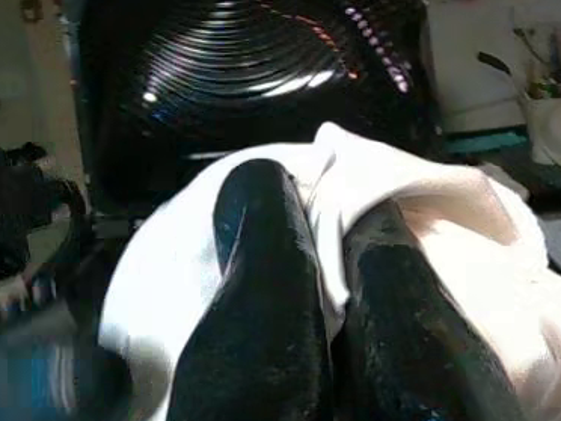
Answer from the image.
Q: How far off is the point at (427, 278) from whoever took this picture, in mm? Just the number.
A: 70
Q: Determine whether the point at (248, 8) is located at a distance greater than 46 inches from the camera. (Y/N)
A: N.
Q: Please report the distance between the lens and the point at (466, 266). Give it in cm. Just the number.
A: 9.5
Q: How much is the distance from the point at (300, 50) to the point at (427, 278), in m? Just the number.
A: 0.596
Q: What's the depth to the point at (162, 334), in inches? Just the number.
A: 3.9
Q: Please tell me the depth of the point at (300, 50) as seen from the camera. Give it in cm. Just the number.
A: 63.9
